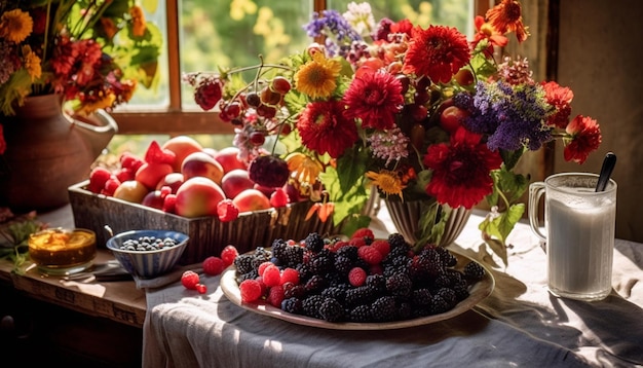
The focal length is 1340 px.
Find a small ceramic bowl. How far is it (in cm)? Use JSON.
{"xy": [147, 256], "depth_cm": 162.0}
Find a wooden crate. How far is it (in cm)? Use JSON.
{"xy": [198, 226], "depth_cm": 168.8}
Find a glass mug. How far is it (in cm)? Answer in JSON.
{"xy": [576, 233], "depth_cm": 152.0}
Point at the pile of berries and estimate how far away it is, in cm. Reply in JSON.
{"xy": [355, 278], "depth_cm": 147.7}
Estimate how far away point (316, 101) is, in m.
1.58
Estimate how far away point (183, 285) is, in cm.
162.5
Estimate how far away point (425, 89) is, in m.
1.57
